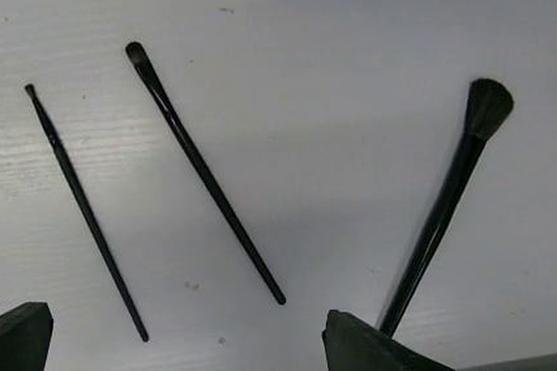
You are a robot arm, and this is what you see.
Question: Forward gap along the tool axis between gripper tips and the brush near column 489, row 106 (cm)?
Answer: 18.3 centimetres

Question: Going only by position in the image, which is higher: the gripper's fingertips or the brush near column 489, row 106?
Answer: the brush near column 489, row 106

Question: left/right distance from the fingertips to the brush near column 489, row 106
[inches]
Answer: right 6.9 inches

